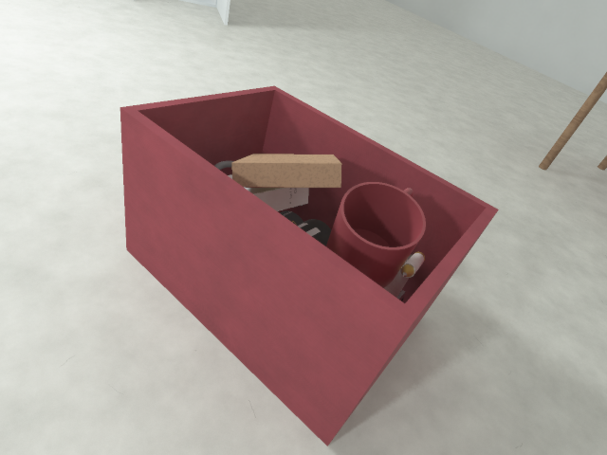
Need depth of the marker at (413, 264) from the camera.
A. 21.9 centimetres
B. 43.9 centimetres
B
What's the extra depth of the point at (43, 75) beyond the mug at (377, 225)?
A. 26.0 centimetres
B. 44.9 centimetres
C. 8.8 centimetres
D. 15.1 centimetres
B
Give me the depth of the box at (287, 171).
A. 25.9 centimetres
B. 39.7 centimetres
B
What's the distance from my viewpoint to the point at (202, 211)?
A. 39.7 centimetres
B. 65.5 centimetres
A
